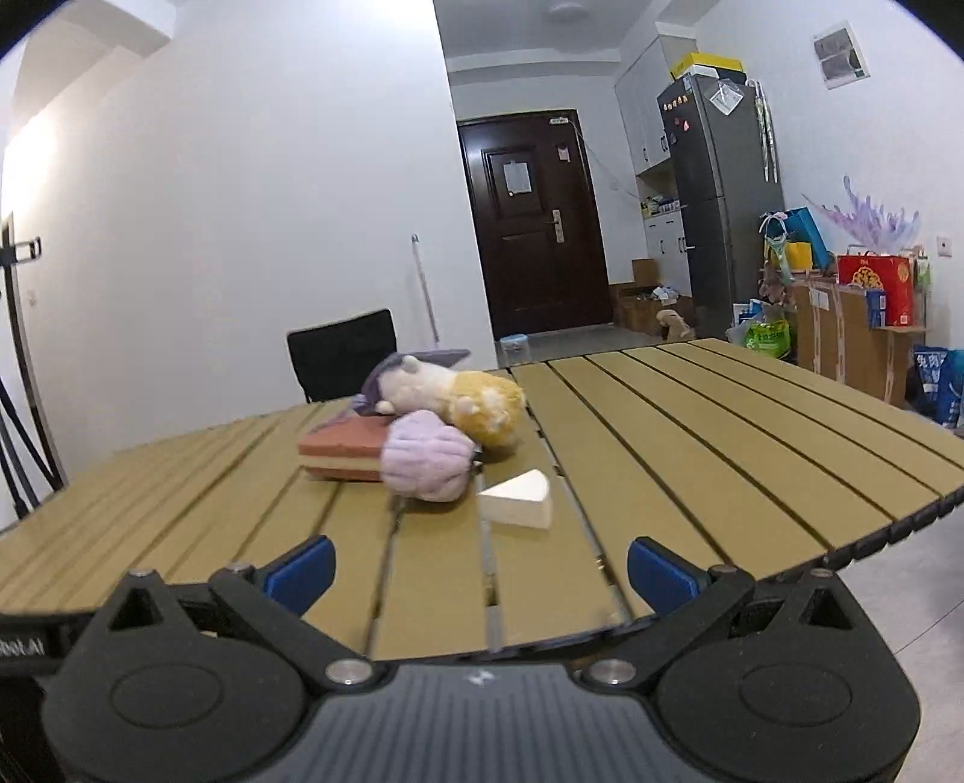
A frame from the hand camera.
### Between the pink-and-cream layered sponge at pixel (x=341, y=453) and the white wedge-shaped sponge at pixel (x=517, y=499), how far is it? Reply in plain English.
It comes to 6.7 inches.

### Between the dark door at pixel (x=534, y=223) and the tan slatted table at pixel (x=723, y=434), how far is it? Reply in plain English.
It comes to 153.3 inches.

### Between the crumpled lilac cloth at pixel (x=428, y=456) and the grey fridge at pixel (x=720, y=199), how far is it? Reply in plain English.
It comes to 103.9 inches.

